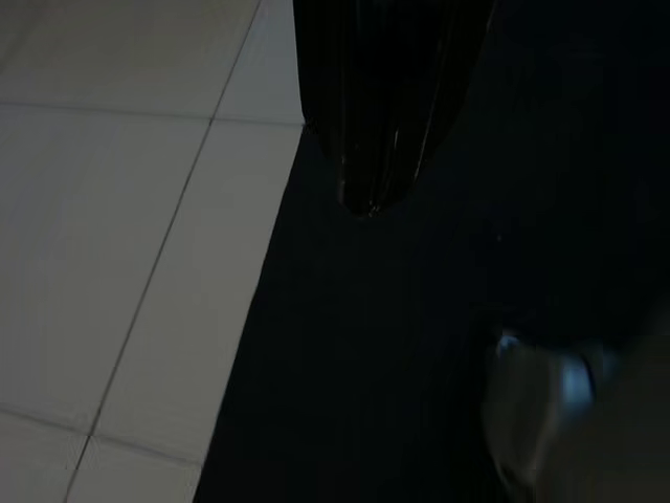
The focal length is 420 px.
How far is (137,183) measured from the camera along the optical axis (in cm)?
84.1

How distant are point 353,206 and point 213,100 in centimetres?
90.7

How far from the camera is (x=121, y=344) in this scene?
0.71 metres

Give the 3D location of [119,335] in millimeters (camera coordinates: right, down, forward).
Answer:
(-376, 134, 720)

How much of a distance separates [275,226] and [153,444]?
0.40 meters

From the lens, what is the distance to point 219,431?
61.5 centimetres

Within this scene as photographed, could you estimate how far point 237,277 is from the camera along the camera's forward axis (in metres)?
0.72

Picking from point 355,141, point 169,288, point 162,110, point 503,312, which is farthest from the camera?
point 162,110

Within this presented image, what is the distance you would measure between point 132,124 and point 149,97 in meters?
0.07

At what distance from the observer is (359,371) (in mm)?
610

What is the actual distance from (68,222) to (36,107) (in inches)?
13.57

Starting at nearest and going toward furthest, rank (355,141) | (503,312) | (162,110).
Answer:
(355,141), (503,312), (162,110)

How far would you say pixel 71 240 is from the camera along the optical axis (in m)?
0.82

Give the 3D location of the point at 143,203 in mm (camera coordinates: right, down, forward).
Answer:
(-380, -110, 821)

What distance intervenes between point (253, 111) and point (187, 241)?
1.015 ft

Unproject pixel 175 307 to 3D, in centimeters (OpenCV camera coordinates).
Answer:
(-27.9, 8.4, 72.1)

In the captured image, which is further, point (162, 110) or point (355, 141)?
point (162, 110)

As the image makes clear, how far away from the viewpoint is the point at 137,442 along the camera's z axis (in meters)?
0.64

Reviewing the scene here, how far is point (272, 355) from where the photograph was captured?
641mm

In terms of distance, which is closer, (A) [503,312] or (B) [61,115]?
(A) [503,312]

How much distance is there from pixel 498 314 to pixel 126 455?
604mm

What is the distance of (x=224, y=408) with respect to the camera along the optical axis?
2.056ft

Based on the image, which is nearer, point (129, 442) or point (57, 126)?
point (129, 442)
